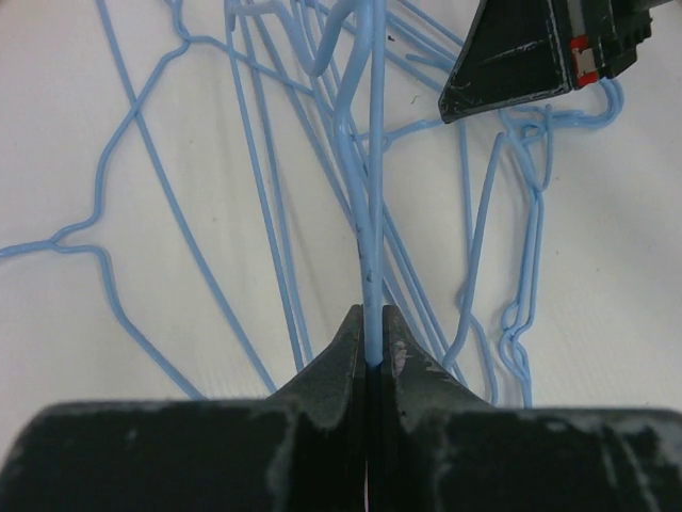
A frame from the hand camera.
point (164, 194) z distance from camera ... 30.7 cm
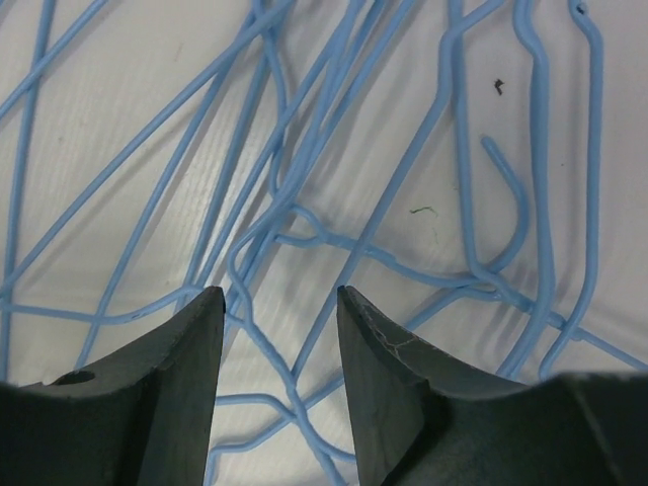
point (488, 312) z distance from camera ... 18.8 cm
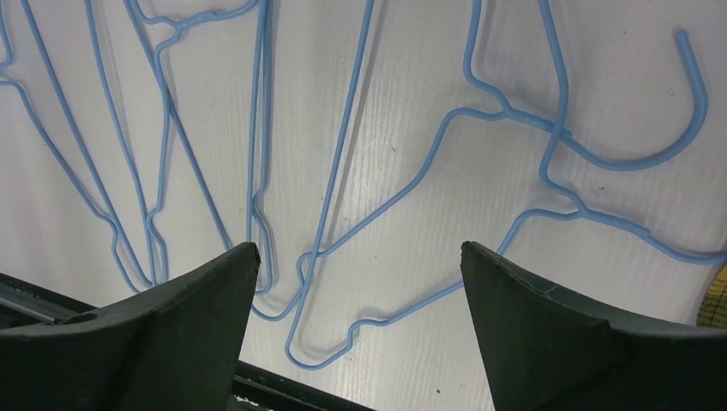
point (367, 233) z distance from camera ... 24.4 cm
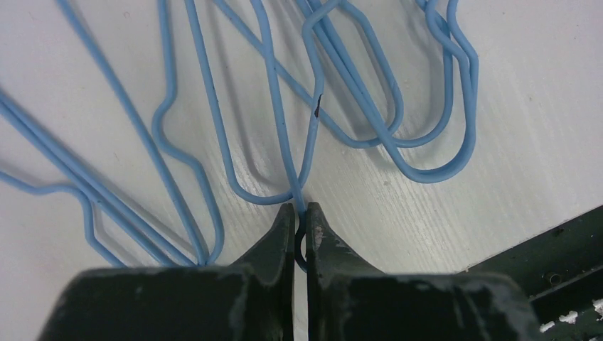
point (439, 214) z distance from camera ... 15.2 cm
